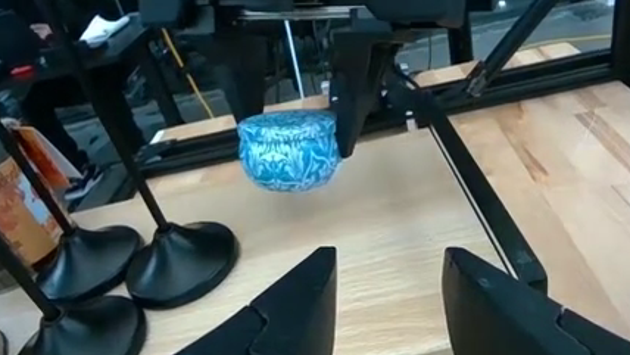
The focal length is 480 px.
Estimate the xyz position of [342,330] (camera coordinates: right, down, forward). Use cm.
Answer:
(1.4, 7.4, 23.0)

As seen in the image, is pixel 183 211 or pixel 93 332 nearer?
pixel 93 332

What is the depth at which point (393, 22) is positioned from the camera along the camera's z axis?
0.835 ft

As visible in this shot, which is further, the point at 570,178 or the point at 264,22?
the point at 570,178

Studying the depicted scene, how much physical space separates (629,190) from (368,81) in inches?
14.13

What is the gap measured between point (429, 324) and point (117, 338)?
0.519ft

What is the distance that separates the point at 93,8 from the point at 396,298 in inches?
108.76

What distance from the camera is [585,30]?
2978 millimetres

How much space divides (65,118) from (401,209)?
10.460 ft

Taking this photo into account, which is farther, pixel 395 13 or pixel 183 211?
pixel 183 211

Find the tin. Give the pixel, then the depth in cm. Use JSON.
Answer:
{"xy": [289, 149], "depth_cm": 28.2}

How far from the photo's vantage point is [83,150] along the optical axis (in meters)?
2.96

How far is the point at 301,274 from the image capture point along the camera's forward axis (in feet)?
0.29

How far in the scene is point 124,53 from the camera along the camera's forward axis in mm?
2075

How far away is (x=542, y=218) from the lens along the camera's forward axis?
47.1 cm

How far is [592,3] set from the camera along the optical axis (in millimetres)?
3331

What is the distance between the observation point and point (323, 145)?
28.4cm

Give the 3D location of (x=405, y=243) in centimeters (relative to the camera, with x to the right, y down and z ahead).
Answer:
(5.4, 3.9, 27.7)
